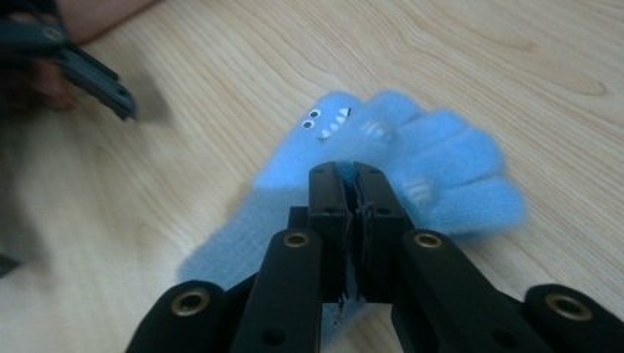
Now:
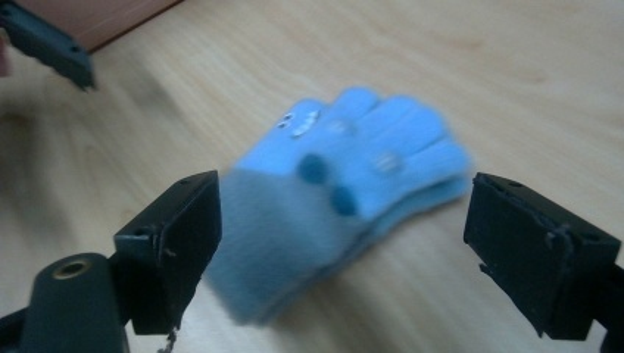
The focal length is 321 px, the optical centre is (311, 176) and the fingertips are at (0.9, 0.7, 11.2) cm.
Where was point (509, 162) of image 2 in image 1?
[561, 191]
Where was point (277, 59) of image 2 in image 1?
[304, 54]
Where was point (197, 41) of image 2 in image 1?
[216, 29]
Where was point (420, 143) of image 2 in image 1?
[466, 175]
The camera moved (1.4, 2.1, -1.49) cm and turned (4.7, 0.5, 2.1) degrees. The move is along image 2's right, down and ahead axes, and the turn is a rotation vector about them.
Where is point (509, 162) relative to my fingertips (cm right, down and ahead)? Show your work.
Match in image 1: (561, 191)
Lens distortion: small
Corrected for the turn = (561, 191) rotated by (-4.7, -0.5, -2.1) degrees = (559, 208)
Shift in x = 559 - 509 = 50 px
Pixels from centre = 559 - 311 = 248 px
Depth = (focal length × move right - pixels from centre × move ahead) / shift = (321 × 1.4 - 248 × (-1.49)) / 50 = (449.4 - (-369.52)) / 50 = 818.92 / 50 = 16.4 cm
Right of the camera = (x - centre x) × depth / focal length = (509 - 311) × 16.4 / 321 = 10.1 cm
Down from the camera = (y - centre y) × depth / focal length = (162 - 176) × 16.4 / 321 = -0.7 cm
Offset = (right, down, depth) - fingertips = (10.1, -0.7, 16.4) - (0.9, 0.7, 11.2) = (9.2, -1.4, 5.2) cm
Between the fingers? no
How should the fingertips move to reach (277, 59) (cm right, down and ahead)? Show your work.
Match in image 1: (304, 54)
Lens distortion: small
Corrected for the turn = (304, 54) rotated by (-4.7, -0.5, -2.1) degrees = (298, 84)
Shift in y = 84 - 59 = 25 px
Pixels from centre = 84 - 176 = -92 px
Depth = (focal length × move down - pixels from centre × move ahead) / shift = (321 × 2.1 - (-92) × (-1.49)) / 25 = (674.1 - 137.08) / 25 = 537.02 / 25 = 21.5 cm
Right of the camera = (x - centre x) × depth / focal length = (277 - 311) × 21.5 / 321 = -2.3 cm
Down from the camera = (y - centre y) × depth / focal length = (59 - 176) × 21.5 / 321 = -7.8 cm
Offset = (right, down, depth) - fingertips = (-2.3, -7.8, 21.5) - (0.9, 0.7, 11.2) = (-3.2, -8.5, 10.3) cm
Between the fingers? no
